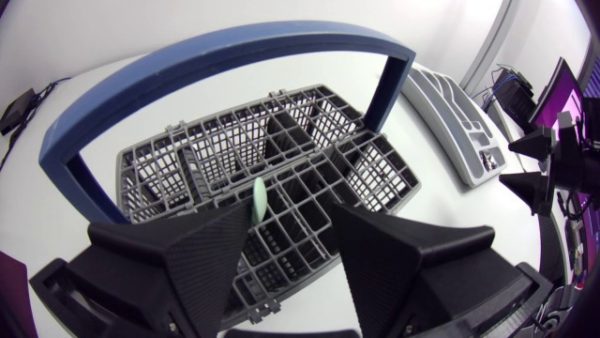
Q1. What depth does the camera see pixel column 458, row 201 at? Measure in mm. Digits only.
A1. 302

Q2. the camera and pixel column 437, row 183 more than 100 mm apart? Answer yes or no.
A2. yes

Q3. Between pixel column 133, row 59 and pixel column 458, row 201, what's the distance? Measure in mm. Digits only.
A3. 840

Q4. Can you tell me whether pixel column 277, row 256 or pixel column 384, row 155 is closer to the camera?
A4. pixel column 277, row 256

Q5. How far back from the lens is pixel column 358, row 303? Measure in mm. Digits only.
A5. 70

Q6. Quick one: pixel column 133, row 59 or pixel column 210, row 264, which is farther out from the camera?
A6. pixel column 133, row 59

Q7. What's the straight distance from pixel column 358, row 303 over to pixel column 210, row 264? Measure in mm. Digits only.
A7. 62

